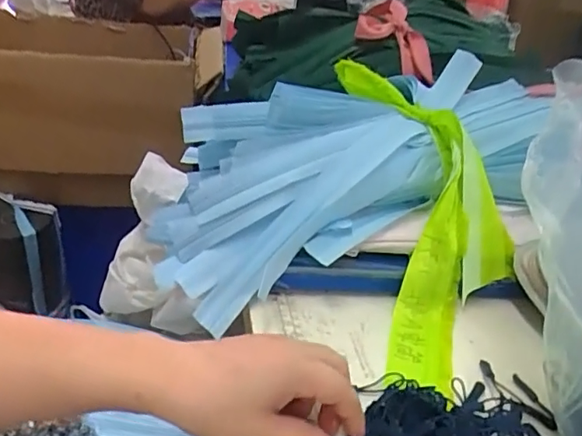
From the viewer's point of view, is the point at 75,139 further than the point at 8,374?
Yes

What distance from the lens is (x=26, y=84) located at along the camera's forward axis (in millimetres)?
863

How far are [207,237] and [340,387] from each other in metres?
0.185

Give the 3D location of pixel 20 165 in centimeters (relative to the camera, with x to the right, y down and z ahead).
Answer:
(-46.8, -9.1, 91.5)

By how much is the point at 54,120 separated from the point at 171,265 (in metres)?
0.538

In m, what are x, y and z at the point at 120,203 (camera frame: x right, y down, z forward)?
(-0.306, -0.026, 0.953)

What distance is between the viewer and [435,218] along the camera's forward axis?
51.1 centimetres

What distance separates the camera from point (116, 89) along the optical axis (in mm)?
843

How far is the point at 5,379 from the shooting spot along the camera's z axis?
311 millimetres

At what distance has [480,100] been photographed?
60.6cm

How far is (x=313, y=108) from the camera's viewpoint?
0.485 m

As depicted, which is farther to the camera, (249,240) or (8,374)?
(249,240)

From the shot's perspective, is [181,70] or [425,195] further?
[181,70]

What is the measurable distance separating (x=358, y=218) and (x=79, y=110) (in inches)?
22.92

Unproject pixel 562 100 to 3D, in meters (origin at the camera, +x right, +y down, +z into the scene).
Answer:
(0.179, -0.077, 0.350)

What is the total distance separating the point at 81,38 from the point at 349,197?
0.952 metres

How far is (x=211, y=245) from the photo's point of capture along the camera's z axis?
18.51 inches

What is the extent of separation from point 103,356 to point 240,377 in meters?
0.085

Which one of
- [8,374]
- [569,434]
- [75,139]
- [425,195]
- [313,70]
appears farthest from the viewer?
[75,139]

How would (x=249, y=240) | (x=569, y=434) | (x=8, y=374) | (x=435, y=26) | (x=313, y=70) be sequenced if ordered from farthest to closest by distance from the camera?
(x=435, y=26)
(x=313, y=70)
(x=249, y=240)
(x=569, y=434)
(x=8, y=374)

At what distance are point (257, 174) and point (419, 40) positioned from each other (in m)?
0.353

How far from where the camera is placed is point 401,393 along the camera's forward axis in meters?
0.394

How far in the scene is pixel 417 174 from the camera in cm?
52.6
